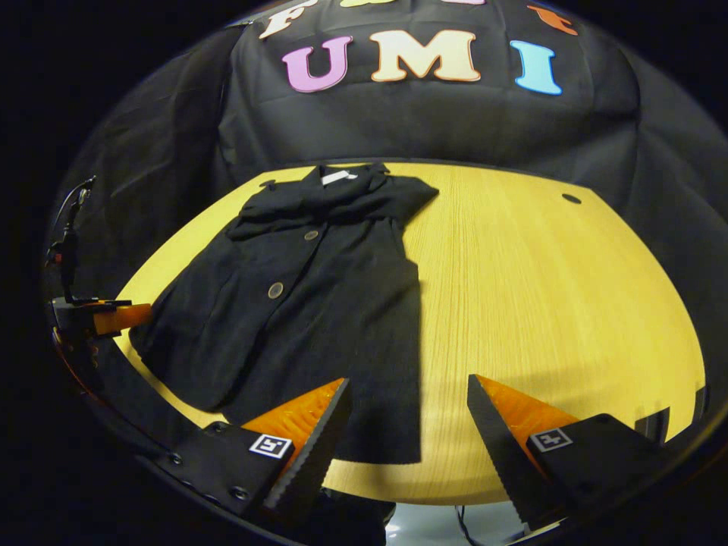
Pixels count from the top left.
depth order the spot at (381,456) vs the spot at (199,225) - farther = the spot at (199,225)
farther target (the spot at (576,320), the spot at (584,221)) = the spot at (584,221)
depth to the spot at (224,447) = 0.06 meters
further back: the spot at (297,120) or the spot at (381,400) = the spot at (297,120)
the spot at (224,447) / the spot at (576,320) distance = 0.33 meters
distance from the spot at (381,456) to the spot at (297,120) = 1.11 meters
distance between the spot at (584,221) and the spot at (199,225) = 0.90 meters
